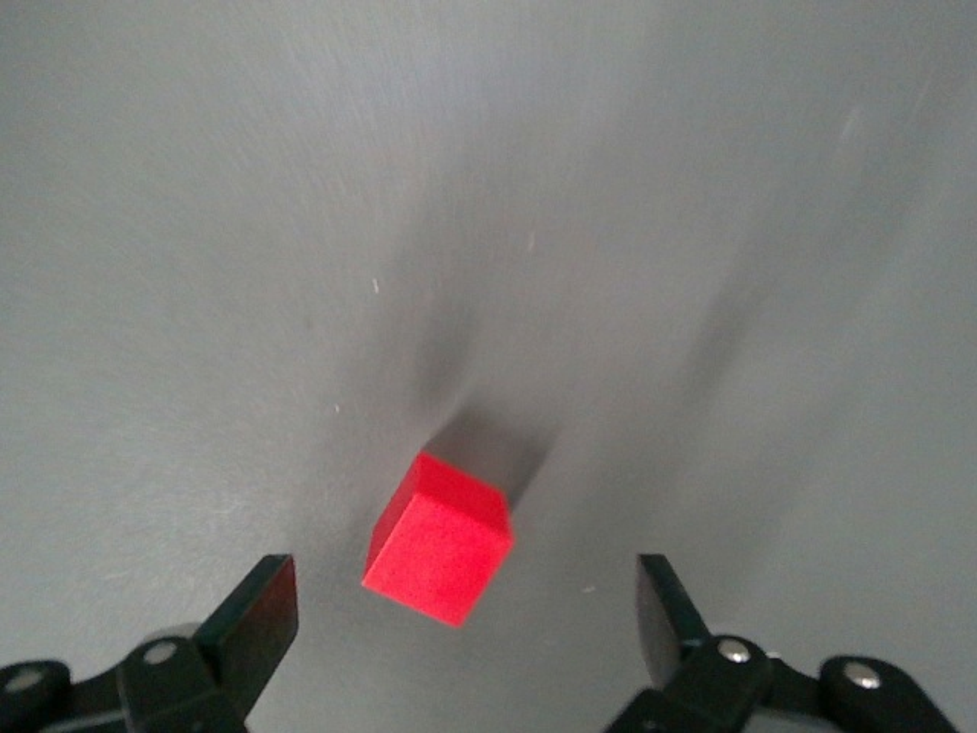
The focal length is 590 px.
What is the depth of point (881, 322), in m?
0.204
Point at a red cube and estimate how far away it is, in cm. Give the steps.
Position in the image: (443, 541)
Edge pixels: (407, 605), (473, 478)
Span in pixels = √((473 − 407)² + (605 − 478)²) = 143 px
Actual span ≈ 4.5 cm
Depth = focal length × actual span / span in pixels = 590 × 4.5 / 143 = 18.6 cm
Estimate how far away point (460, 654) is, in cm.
22.0
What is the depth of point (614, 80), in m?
0.180
